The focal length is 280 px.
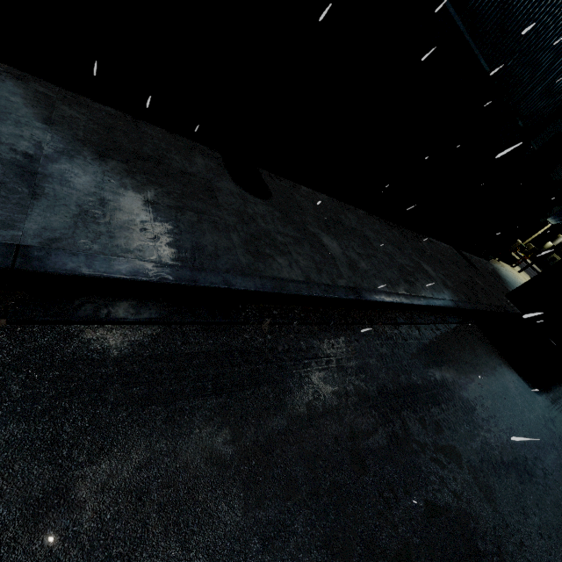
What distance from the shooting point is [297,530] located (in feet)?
8.45

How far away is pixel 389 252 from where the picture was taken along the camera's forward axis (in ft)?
28.4

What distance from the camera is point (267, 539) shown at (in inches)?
95.0

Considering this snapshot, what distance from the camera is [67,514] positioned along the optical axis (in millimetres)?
1912

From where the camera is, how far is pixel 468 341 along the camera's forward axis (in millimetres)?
7984

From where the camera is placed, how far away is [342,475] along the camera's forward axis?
10.4ft

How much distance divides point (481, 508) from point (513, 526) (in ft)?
2.09

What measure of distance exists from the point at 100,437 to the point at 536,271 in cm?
5083

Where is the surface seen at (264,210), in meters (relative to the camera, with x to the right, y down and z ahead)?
(-0.35, -1.51, 6.00)

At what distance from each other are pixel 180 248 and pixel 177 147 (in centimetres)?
309

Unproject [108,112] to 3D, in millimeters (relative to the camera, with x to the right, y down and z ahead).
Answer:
(-3217, -3135, 5238)

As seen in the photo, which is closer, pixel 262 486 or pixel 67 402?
pixel 67 402

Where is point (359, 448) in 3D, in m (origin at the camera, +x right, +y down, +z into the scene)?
(0.99, 2.11, 3.55)

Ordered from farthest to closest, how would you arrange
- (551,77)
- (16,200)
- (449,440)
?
1. (551,77)
2. (449,440)
3. (16,200)

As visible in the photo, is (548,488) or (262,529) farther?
(548,488)

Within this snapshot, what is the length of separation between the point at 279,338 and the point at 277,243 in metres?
2.00

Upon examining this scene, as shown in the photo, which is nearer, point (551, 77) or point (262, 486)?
point (262, 486)

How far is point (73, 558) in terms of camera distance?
1802mm

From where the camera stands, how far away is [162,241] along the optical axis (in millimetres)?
3748

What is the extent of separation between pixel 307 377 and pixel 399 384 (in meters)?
2.02

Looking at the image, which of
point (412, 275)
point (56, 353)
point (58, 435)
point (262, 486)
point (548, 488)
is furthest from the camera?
point (412, 275)

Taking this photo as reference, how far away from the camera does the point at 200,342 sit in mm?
3344

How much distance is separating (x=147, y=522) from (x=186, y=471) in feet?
1.33
